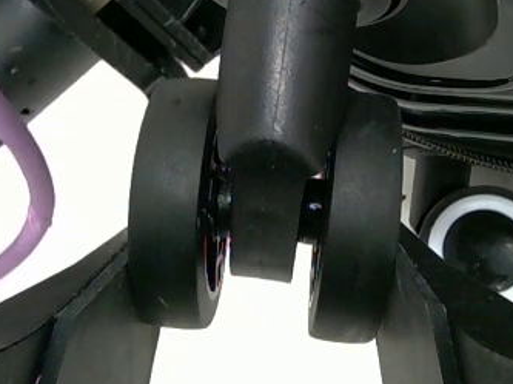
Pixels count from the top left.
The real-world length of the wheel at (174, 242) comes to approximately 5 centimetres.
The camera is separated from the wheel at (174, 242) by 11 centimetres.
